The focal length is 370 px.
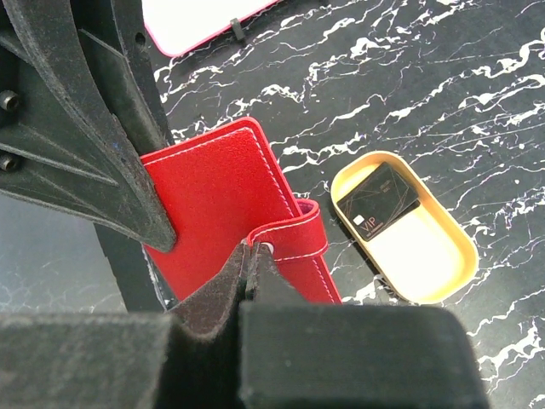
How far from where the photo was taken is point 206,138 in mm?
137

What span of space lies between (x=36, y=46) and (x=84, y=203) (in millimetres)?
68

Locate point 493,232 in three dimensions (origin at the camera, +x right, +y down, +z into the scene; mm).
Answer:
(270, 34, 450)

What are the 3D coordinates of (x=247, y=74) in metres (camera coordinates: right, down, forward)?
(-0.040, -0.204, 0.582)

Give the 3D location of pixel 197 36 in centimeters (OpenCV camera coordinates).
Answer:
(-12.0, -26.8, 58.8)

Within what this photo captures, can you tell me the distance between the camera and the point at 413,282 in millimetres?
448

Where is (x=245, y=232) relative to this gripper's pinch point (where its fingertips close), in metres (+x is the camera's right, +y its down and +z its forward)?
(-0.003, -0.008, 0.007)

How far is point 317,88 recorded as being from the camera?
0.551m

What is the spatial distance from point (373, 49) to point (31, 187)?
52.1cm

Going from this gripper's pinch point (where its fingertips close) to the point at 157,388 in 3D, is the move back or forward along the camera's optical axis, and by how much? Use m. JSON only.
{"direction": "back", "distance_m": 0.115}

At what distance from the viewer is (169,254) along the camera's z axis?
0.545 ft

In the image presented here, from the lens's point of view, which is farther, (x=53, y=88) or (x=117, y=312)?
(x=117, y=312)

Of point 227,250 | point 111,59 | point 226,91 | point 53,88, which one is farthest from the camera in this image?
point 226,91

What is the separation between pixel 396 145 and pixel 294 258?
1.288 feet

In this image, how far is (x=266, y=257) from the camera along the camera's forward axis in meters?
0.123

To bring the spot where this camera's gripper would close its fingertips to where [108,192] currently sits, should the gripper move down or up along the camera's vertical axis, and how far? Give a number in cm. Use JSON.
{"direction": "up", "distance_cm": 2.4}

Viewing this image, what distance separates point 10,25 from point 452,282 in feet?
1.492

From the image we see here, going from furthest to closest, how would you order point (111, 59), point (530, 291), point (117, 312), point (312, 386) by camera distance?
point (117, 312)
point (530, 291)
point (111, 59)
point (312, 386)

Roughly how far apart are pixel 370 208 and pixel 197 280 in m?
0.328

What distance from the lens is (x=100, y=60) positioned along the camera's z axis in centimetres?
14.1

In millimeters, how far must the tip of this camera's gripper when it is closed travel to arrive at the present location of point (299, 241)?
21

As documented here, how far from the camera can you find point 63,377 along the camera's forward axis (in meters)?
0.029

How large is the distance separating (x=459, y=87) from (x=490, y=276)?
0.844ft

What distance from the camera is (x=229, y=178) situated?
144mm

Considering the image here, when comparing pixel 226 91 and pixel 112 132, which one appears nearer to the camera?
pixel 112 132

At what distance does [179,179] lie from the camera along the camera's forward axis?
14.6 centimetres
